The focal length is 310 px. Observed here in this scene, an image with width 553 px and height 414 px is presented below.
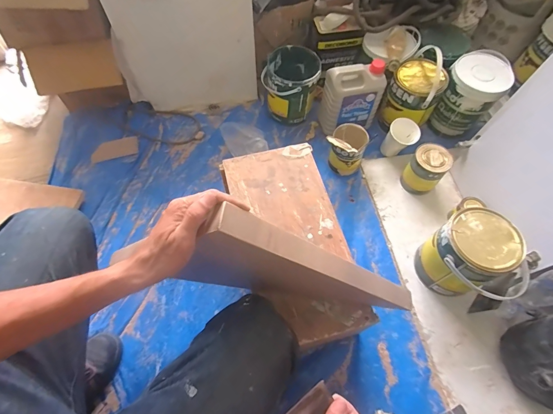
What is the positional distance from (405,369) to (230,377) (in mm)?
534

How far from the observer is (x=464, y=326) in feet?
2.605

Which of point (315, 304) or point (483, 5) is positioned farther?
point (483, 5)

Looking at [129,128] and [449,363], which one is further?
[129,128]

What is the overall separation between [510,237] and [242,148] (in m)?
0.755

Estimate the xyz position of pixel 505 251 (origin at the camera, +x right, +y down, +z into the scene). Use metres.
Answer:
(0.500, 0.097, 0.684)

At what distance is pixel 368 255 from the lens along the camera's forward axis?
0.904 m

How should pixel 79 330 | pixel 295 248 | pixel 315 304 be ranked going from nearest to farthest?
pixel 295 248
pixel 79 330
pixel 315 304

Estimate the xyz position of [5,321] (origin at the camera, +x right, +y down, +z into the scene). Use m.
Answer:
(-0.268, 0.114, 0.311)

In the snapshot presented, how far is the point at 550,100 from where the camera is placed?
75.5 centimetres

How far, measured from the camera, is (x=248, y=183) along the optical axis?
2.490 ft

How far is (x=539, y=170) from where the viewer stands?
0.791 meters

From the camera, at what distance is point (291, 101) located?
40.25 inches

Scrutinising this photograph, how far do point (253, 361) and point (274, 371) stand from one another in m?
0.041

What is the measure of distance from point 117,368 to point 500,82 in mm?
1303

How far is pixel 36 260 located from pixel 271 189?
464mm

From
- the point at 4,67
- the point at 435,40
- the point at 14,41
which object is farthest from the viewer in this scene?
the point at 4,67

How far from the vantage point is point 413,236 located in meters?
0.912

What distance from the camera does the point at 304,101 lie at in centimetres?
103.3

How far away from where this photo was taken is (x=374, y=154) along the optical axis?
1.082 metres

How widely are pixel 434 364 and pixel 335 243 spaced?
0.410 metres

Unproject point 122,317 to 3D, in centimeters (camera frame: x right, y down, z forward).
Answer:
(-39.7, 28.5, 80.9)

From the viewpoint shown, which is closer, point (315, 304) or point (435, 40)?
point (315, 304)
